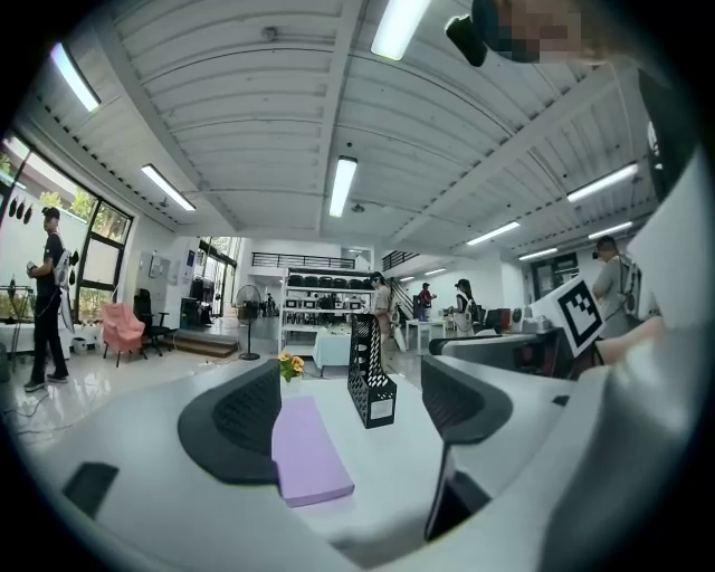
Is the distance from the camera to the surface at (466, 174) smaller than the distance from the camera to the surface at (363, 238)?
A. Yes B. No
A. Yes
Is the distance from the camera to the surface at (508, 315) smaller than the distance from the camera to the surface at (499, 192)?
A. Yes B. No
B. No
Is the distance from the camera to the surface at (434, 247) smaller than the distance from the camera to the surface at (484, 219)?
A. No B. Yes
A. No
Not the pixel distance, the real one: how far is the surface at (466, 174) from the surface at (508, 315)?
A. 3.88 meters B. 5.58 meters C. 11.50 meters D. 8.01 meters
A. 3.88 meters
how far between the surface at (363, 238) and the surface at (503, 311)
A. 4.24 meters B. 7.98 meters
A. 4.24 meters
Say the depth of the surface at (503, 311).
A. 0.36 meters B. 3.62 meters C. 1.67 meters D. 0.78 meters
B. 3.62 meters
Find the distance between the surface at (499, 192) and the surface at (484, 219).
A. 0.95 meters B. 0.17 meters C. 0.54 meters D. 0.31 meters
A. 0.95 meters
